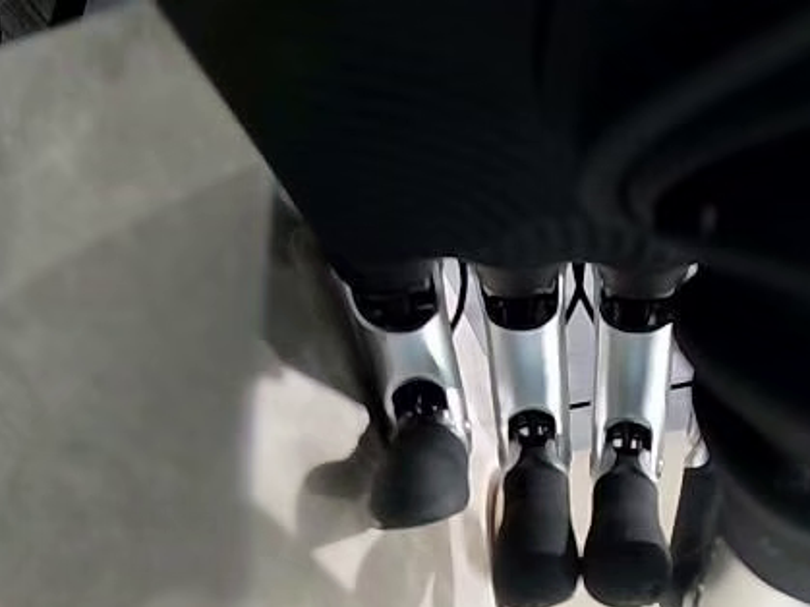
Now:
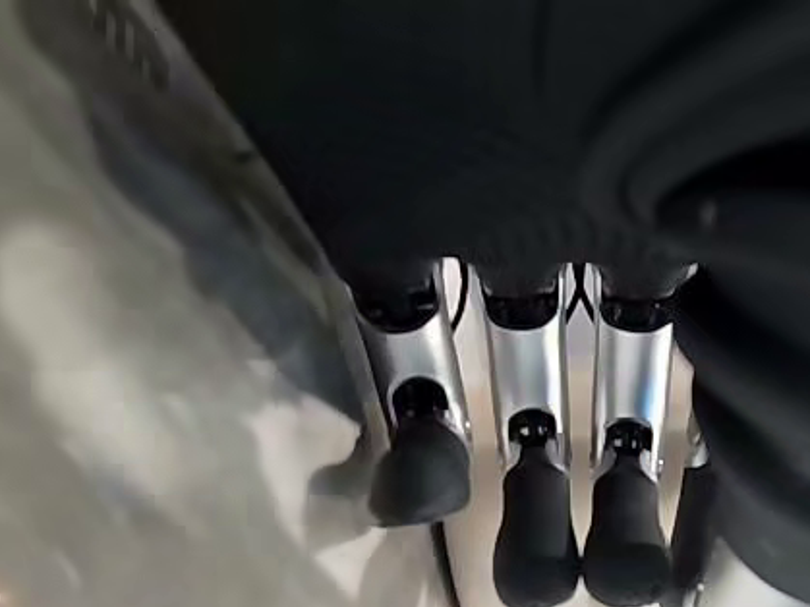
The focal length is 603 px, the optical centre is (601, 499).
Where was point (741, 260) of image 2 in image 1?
on the gripper
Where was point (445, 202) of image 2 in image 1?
on the gripper
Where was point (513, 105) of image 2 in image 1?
on the gripper
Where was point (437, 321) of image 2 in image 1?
on the gripper
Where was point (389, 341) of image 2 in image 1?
on the gripper
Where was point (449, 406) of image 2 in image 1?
on the gripper
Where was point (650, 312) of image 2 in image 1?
on the gripper
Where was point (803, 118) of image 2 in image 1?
on the gripper
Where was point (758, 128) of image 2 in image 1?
on the gripper
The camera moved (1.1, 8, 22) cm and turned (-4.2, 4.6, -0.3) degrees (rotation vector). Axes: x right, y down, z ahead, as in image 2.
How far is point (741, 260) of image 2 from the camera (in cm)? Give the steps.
In image 1: it moves with the camera, so can't triangulate
Depth ≈ 5.6 cm
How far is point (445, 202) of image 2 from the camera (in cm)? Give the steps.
In image 1: it moves with the camera, so can't triangulate
Depth ≈ 6.6 cm
